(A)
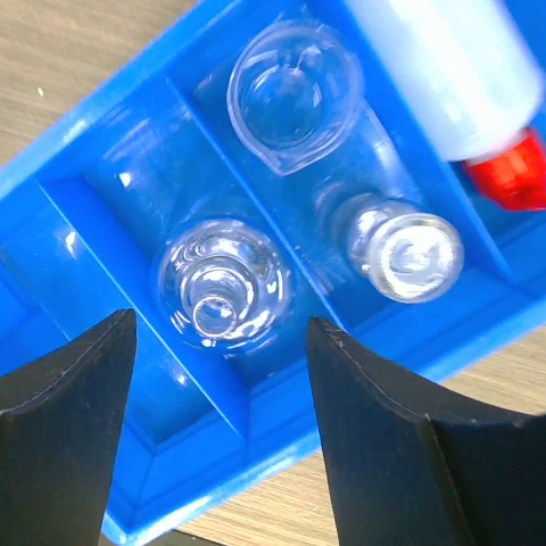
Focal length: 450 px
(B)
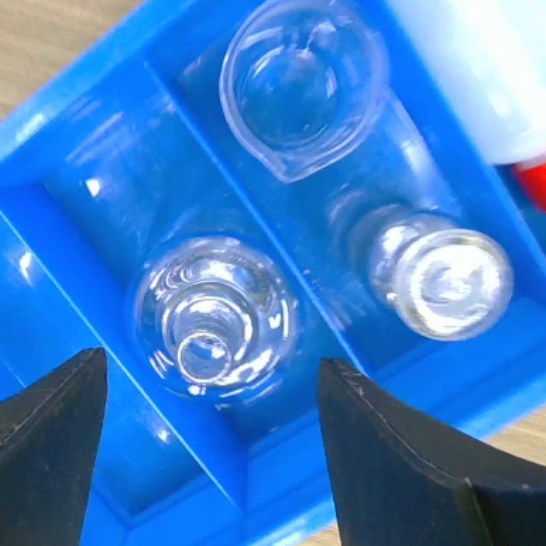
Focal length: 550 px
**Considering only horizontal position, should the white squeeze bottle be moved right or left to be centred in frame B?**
left

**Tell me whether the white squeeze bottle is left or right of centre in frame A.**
right

